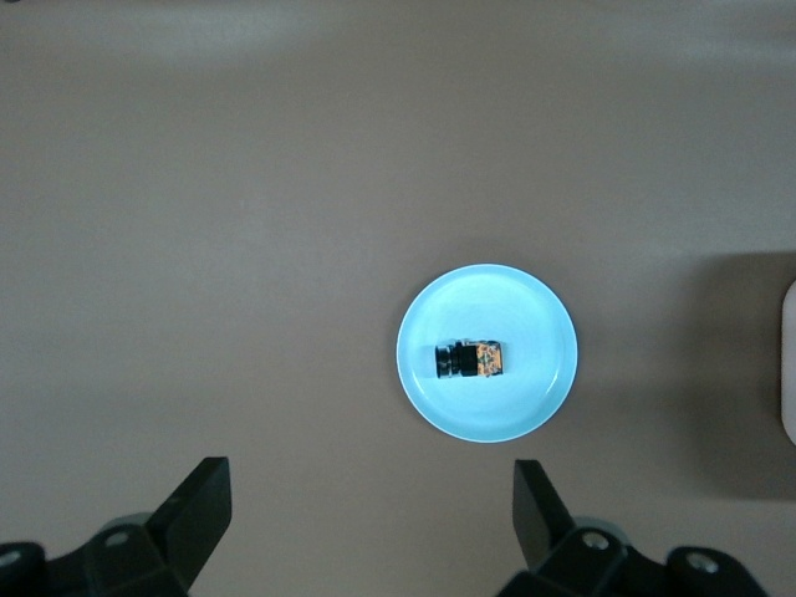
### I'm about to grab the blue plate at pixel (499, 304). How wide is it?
18.6 centimetres.

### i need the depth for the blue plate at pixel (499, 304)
50.9 centimetres.

